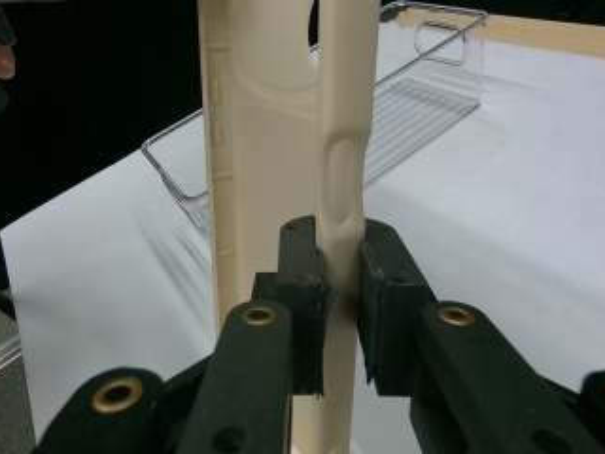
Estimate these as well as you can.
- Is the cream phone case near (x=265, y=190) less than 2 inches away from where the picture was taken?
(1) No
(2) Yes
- 1
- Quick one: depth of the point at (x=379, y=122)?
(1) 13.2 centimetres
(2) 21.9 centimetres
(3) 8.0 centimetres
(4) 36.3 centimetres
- 4
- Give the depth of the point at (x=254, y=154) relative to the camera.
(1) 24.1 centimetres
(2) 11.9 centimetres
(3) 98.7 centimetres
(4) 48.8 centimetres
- 2
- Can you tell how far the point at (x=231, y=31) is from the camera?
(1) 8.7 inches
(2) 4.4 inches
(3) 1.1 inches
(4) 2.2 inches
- 2
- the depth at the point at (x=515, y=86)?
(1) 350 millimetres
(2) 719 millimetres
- 1
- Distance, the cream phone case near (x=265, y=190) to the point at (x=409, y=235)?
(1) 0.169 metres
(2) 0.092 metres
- 1
